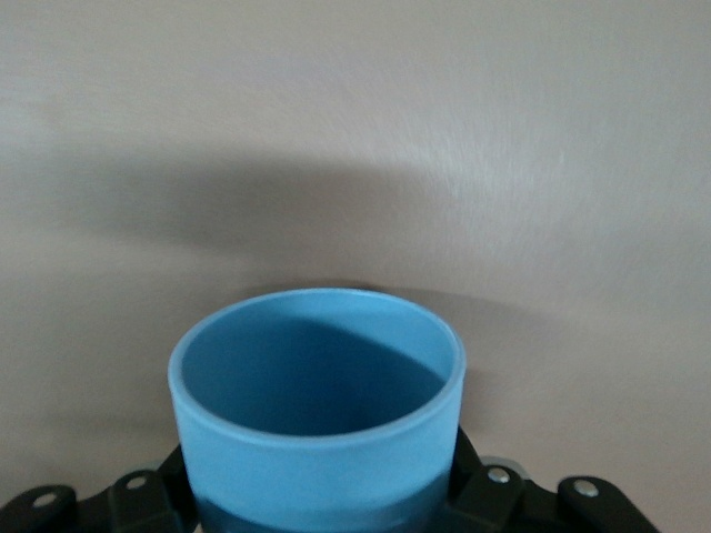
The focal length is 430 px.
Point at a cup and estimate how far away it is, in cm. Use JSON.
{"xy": [317, 444], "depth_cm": 8.8}
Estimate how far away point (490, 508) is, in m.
0.096
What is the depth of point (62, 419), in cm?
17.7
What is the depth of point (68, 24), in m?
0.149
